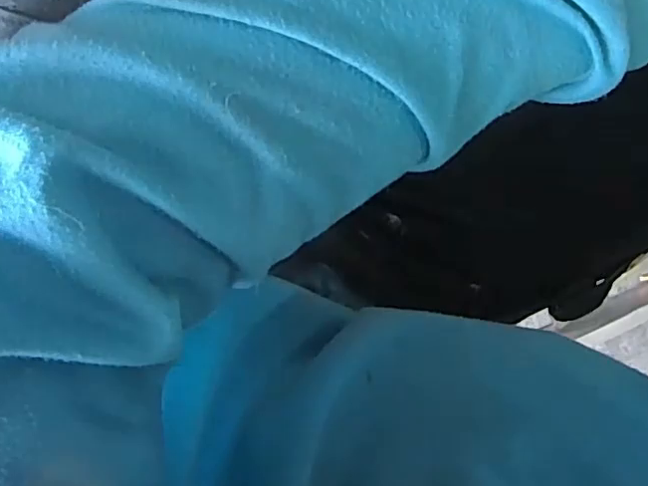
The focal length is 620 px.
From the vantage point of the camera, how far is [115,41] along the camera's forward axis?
137 mm

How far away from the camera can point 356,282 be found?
16.18 inches

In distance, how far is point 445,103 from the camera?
0.18m

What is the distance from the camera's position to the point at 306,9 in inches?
5.99

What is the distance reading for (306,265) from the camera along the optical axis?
39.6 centimetres

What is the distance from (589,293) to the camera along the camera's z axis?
0.48 metres
